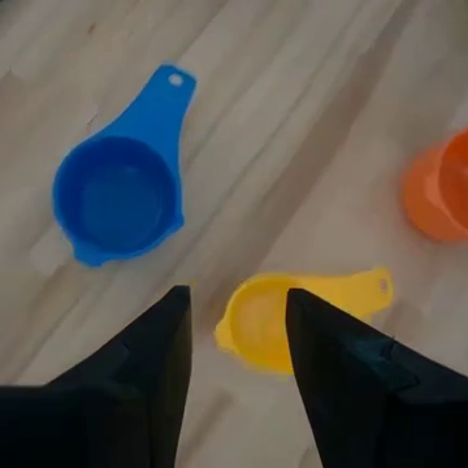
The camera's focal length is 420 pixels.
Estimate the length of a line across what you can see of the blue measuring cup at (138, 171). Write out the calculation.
Physical span ≈ 7.6 cm
Edge pixels: (100, 131), (183, 219)
Span in pixels = sqrt((183 - 100)^2 + (219 - 131)^2) = 121 px
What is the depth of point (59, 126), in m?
0.309
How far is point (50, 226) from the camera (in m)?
0.303
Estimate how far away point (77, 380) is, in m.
0.060
